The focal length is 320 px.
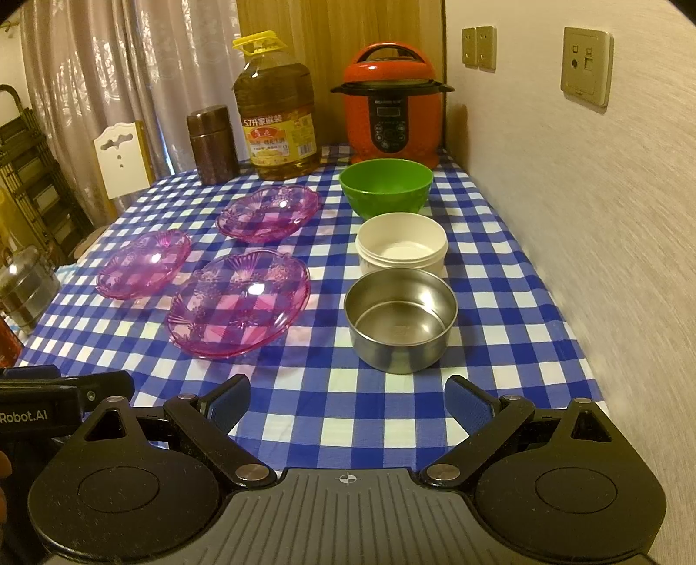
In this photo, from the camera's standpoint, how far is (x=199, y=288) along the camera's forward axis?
1.382 feet

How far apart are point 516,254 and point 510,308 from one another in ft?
0.393

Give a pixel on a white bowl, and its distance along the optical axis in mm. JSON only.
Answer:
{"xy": [400, 245], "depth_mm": 464}

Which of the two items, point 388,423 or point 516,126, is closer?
point 388,423

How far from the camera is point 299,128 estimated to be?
623mm

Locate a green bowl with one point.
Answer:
(385, 186)

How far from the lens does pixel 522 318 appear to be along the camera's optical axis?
0.347m

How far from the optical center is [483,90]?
0.487m

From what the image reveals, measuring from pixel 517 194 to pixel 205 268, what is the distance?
49.0 cm

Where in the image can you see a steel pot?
(26,285)

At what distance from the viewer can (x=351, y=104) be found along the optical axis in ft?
1.902

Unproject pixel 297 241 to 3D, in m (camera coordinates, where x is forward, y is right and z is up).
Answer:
(0.506, -0.079, 0.094)

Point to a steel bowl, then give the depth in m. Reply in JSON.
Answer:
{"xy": [400, 317], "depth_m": 0.364}

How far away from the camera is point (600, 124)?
0.218 m

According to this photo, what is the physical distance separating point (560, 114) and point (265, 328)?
448mm

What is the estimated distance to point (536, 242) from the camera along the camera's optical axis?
40.9 cm

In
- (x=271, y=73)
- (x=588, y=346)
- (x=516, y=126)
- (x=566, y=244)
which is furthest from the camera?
(x=271, y=73)

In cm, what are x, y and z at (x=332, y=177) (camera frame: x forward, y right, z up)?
(68.3, -3.3, 27.1)

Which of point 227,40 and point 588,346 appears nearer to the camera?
point 588,346

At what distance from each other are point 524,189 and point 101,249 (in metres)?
0.837

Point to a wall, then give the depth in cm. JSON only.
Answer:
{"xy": [565, 217], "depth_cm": 32.4}

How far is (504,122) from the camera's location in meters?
0.440
